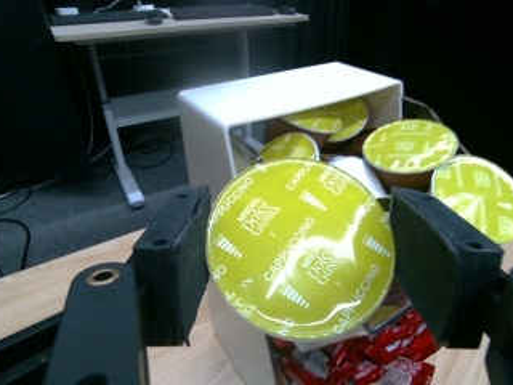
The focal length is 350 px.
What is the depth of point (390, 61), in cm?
144.6
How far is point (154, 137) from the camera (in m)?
2.10
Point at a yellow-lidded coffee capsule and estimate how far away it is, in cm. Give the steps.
Pixel: (302, 260)
Edge pixels: (207, 250), (393, 250)
Apparent size = 393 − 207 = 186 px
Actual size ≈ 4.5 cm
Distance from the camera = focal length × actual size / apparent size = 350 × 4.5 / 186 = 8.5 cm
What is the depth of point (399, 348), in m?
0.24
